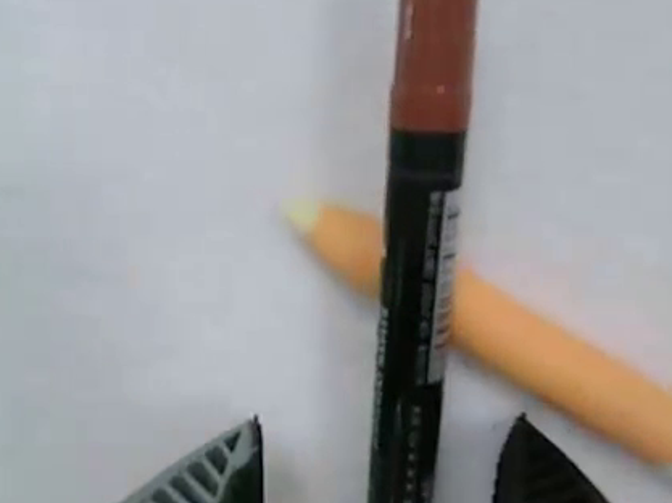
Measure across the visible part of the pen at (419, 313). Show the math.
Real size ~ 1.1 cm
Edge pixels: (380, 311), (448, 316)
Apparent size = sqrt((448 - 380)**2 + (316 - 311)**2) = 68 px
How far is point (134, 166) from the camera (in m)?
0.143
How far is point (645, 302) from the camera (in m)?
0.126
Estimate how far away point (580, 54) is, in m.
0.114
